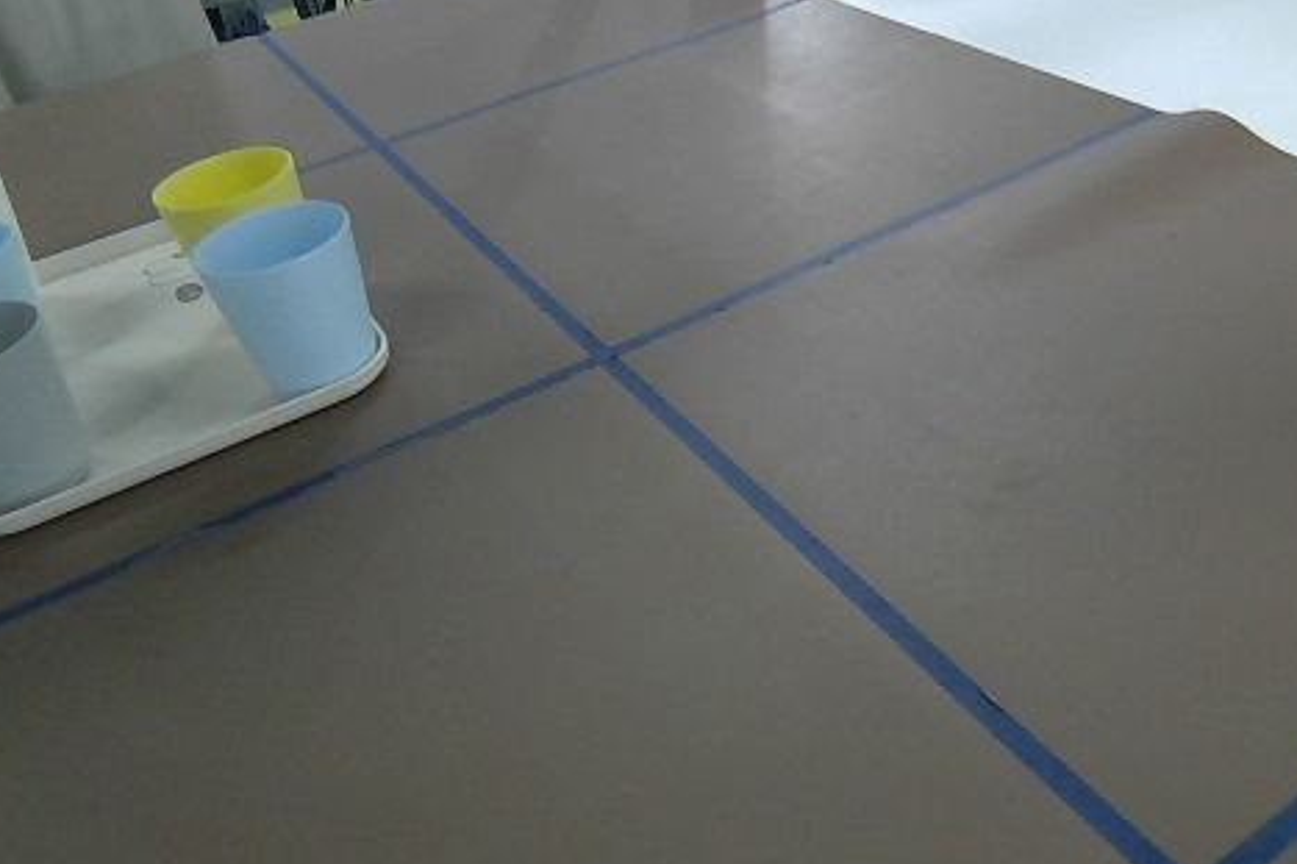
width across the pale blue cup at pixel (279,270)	7 centimetres
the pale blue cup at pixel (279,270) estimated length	10 centimetres
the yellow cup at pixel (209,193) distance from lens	74 centimetres
